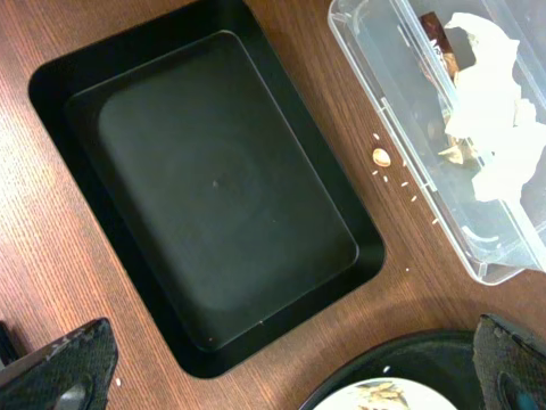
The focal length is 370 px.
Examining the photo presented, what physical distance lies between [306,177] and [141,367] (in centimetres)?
21.5

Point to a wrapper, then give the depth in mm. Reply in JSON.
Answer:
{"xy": [437, 29], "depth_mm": 351}

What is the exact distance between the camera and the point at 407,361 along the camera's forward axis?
1.093 ft

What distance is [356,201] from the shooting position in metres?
0.319

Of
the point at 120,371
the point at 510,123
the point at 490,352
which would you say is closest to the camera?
the point at 490,352

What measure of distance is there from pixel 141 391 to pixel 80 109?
24.2 centimetres

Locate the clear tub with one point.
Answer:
(389, 114)

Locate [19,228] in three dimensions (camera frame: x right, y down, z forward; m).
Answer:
(-0.205, 0.019, 0.312)

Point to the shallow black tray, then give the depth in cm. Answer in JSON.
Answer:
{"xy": [217, 181], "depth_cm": 33.5}

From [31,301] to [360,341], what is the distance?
279 mm

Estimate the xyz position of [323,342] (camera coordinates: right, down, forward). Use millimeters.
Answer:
(46, 124, 330)

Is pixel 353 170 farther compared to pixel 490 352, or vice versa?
pixel 353 170

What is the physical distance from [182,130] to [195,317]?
164 mm

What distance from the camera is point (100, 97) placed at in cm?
33.1

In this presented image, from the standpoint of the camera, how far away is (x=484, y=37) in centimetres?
34.7

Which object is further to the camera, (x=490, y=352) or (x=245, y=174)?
(x=245, y=174)

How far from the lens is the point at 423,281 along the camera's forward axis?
0.348 m

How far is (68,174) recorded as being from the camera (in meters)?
0.320

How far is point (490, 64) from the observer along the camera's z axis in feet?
1.110

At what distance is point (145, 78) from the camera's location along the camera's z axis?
33.7 cm
